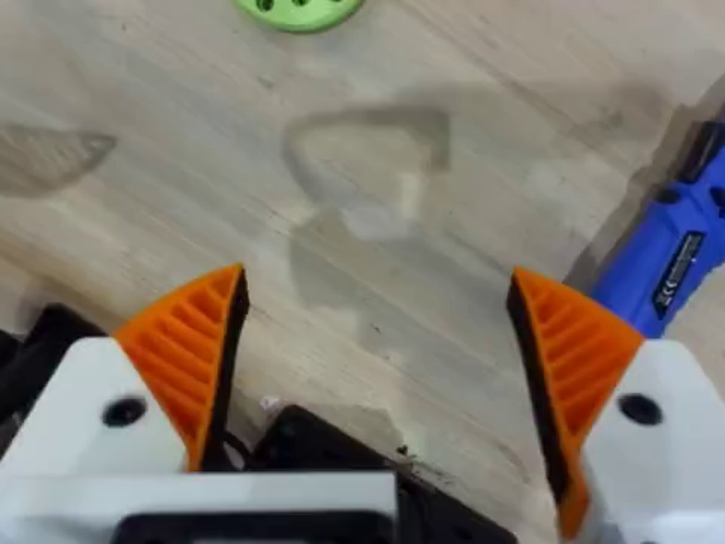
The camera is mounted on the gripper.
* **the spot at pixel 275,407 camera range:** 0.384 metres
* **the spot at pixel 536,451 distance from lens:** 0.383 metres
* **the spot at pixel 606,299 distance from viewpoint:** 0.311 metres
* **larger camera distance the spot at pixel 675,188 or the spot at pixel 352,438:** The spot at pixel 352,438
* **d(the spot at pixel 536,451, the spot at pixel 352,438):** 0.128 metres
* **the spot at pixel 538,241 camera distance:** 0.337 metres
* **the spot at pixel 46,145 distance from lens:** 0.337 metres
